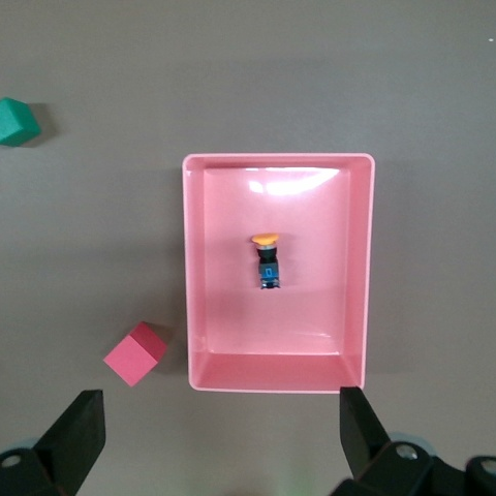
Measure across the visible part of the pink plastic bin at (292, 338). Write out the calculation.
Actual size ~ 24.3 cm
Edge pixels: (186, 273), (368, 273)
Size in pixels = 368 - 186 = 182 px
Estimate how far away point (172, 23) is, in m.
0.566
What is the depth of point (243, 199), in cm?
60.3
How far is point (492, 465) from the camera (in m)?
0.095
